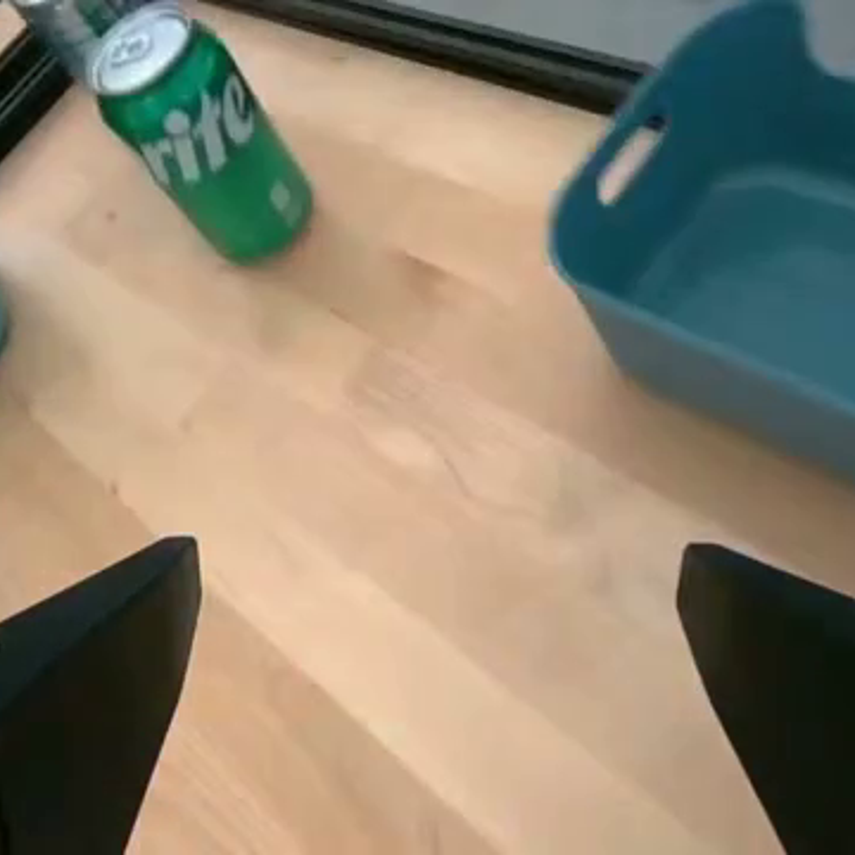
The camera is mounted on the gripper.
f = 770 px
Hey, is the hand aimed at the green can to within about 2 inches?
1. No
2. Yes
1.
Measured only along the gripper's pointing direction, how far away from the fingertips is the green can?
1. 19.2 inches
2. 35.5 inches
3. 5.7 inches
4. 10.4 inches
4.
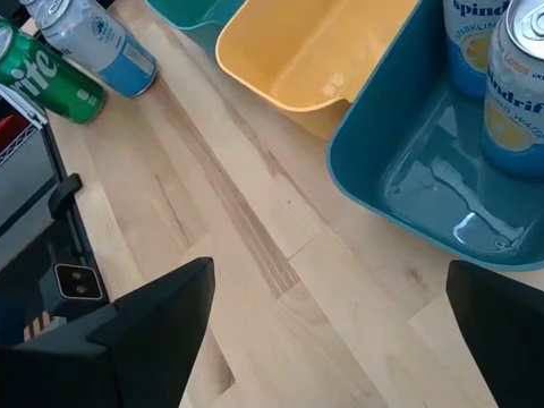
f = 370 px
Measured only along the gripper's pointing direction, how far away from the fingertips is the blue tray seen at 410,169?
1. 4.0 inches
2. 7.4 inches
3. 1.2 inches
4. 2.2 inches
2.
